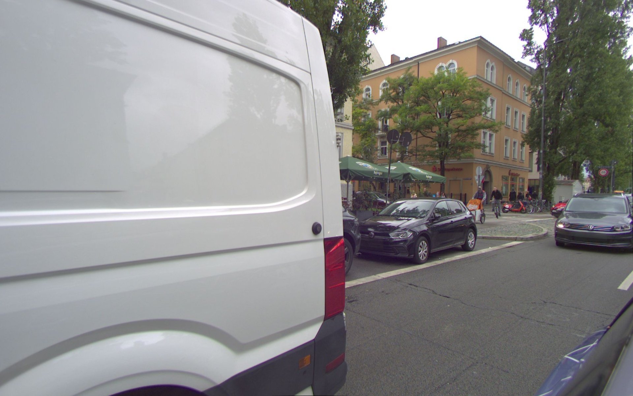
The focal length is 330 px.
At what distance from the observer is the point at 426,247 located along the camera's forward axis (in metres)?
7.26

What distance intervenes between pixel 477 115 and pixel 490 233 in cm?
2647

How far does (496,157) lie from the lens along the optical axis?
3715cm

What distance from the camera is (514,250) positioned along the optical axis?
29.3 feet

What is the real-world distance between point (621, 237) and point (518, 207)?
62.4 feet

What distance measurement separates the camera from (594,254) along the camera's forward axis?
8.38 meters

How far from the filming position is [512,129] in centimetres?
4042

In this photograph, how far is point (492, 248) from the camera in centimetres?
920

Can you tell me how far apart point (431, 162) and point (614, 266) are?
32053 millimetres

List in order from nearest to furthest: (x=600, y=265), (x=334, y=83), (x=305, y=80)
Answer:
(x=305, y=80) < (x=334, y=83) < (x=600, y=265)

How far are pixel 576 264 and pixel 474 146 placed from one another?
2674 centimetres

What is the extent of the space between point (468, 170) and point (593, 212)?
87.6 feet

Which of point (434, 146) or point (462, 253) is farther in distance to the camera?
point (434, 146)

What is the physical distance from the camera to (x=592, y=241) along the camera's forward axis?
29.9ft

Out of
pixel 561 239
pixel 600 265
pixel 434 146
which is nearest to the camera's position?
pixel 600 265

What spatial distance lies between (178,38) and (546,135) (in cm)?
3681

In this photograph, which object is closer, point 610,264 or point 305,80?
point 305,80

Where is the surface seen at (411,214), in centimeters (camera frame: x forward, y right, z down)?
(785, 239, 45)

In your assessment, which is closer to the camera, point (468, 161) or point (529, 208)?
point (529, 208)

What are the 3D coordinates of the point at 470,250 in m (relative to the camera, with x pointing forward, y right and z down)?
(8.76, 4.23, 1.46)

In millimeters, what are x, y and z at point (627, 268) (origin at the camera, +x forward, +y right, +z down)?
(6910, 6661, 1499)

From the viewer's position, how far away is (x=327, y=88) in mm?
1590

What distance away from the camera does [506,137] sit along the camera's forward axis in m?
39.3
